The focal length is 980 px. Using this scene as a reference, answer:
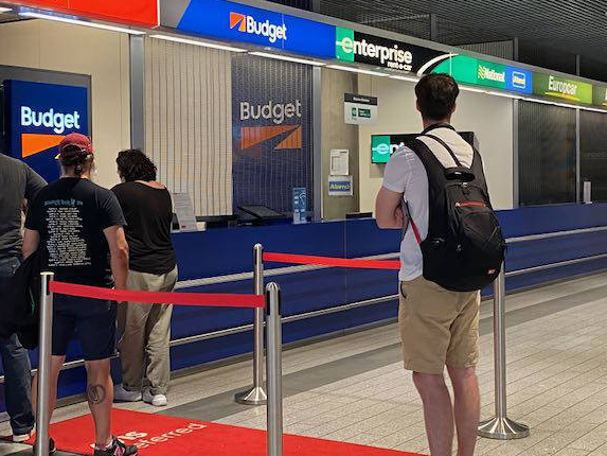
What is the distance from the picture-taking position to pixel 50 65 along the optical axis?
27.4 feet

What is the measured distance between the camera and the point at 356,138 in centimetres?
1062

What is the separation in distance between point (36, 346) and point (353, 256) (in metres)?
4.26

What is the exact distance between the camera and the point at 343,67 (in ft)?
28.2

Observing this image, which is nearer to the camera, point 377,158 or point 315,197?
point 315,197

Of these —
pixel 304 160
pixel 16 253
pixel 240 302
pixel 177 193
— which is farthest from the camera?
pixel 304 160

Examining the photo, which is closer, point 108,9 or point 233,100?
point 108,9

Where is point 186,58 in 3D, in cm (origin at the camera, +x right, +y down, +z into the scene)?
(-92, -133, 766)

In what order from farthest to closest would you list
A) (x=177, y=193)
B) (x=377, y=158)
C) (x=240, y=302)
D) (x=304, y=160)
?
(x=377, y=158)
(x=304, y=160)
(x=177, y=193)
(x=240, y=302)

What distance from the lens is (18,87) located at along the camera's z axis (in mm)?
7848

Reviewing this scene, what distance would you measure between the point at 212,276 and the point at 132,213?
4.41ft

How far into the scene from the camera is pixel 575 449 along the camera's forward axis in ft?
15.5

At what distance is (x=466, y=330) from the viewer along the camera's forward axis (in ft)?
12.4

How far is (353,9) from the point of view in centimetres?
1076

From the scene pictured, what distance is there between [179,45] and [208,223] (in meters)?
1.43

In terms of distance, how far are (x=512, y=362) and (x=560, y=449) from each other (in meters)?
2.22

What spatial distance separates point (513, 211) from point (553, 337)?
3379 millimetres

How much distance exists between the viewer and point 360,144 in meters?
11.7

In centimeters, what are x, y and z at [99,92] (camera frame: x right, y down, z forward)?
(-181, -120, 864)

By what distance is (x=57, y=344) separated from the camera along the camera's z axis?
4.49 meters

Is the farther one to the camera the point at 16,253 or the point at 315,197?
the point at 315,197

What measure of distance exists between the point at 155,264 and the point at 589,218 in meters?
9.05

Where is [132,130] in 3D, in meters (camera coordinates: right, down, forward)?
(-1.14, -0.65, 6.49)
